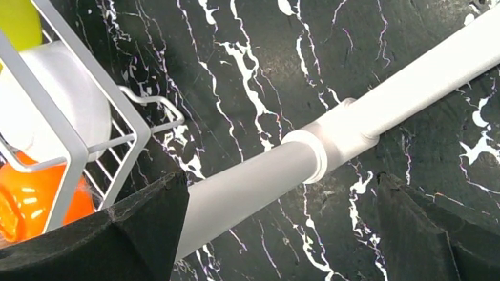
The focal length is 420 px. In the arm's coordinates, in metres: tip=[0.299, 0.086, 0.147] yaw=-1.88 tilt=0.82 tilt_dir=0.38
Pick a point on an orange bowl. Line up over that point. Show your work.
Orange bowl: pixel (20, 196)
Going straight down, the gripper lands at: (391, 121)
Offset right in the picture ≈ -0.321 m
Offset up in the picture ≈ -0.099 m
Picture right, in the arm's axes = (cos(yaw), sin(yaw)) = (cos(-1.88), sin(-1.88)) = (-0.304, -0.953)
Picture up, in the arm's axes = (-sin(yaw), cos(yaw)) = (0.953, -0.304)
Move = offset right * picture right + offset up * picture up = -0.321 * (-0.304, -0.953) + (-0.099) * (0.953, -0.304) = (0.003, 0.336) m
New position = tip + move = (0.299, 0.086) + (0.003, 0.336) = (0.302, 0.422) m
Length of the move = sqrt(0.003^2 + 0.336^2) = 0.336 m
Lined up before moving (within 0.02 m)? 0.336 >= 0.02, so no
